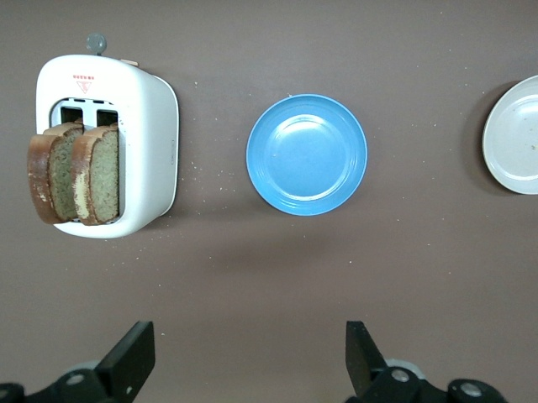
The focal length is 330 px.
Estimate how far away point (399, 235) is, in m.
0.591
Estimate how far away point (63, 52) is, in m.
0.512
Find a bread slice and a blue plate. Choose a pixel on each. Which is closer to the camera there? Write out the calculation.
Bread slice: pixel (49, 150), depth ≈ 32.4 cm
Blue plate: pixel (307, 151), depth ≈ 54.8 cm
Compare the depths: 32.4 < 54.8
Answer: bread slice
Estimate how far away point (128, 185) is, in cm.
39.6
